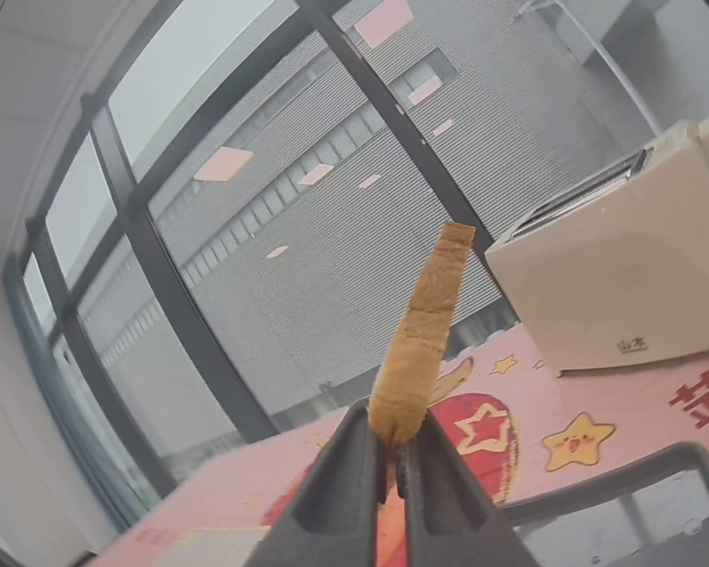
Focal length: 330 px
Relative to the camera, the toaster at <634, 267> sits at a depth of 0.199 m.
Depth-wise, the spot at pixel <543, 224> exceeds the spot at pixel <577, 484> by 0.076 m.
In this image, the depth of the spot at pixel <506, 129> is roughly 1.035 m.
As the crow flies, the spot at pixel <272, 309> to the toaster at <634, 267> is 1.557 m.
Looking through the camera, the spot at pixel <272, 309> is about 1.628 m away.
